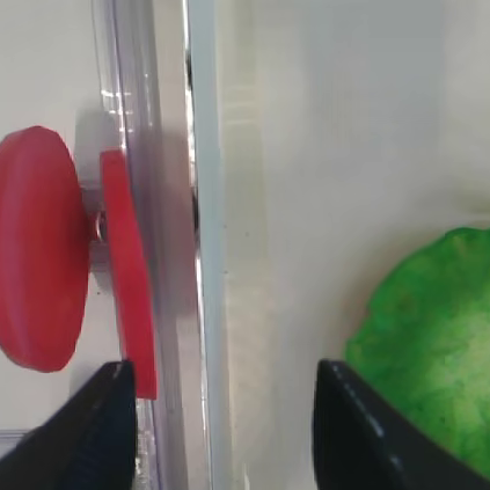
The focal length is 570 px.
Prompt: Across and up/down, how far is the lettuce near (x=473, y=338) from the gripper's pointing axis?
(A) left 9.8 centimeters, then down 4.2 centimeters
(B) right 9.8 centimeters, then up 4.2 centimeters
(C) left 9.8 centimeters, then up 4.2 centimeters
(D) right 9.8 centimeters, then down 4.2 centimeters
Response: (D) right 9.8 centimeters, then down 4.2 centimeters

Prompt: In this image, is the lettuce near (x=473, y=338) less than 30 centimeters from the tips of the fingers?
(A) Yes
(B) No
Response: (A) Yes

